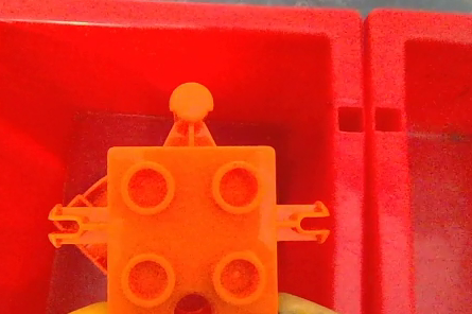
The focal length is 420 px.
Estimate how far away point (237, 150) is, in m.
0.075
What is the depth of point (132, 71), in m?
0.150
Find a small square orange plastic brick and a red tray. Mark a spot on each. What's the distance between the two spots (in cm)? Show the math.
Small square orange plastic brick: pixel (194, 292), depth ≈ 7.5 cm
Red tray: pixel (63, 77), depth ≈ 15.5 cm
Difference across the image ≈ 7.4 cm
Depth difference = 15.5 − 7.5 = 8.0 cm
Distance = √(difference across the image² + depth difference²) = √(7.4² + 8.0²) = 10.9 cm
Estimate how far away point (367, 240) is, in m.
0.110
